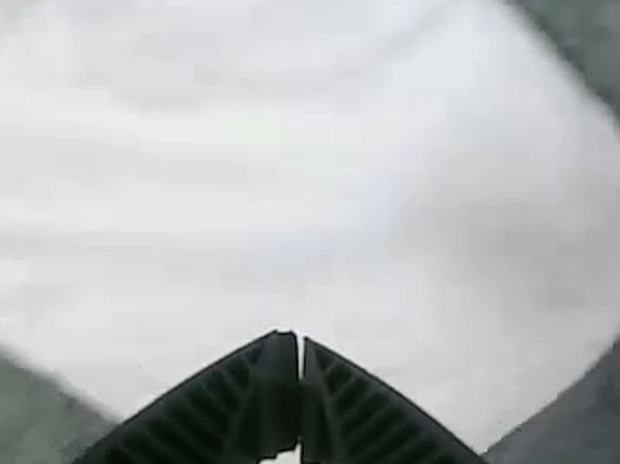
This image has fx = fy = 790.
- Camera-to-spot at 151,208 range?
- 20.1 cm
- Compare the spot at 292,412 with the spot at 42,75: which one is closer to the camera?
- The spot at 292,412
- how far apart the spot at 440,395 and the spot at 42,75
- 13.3 cm
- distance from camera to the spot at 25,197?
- 19.9 cm
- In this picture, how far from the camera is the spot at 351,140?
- 19.7 cm
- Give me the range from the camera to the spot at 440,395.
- 22.0 cm
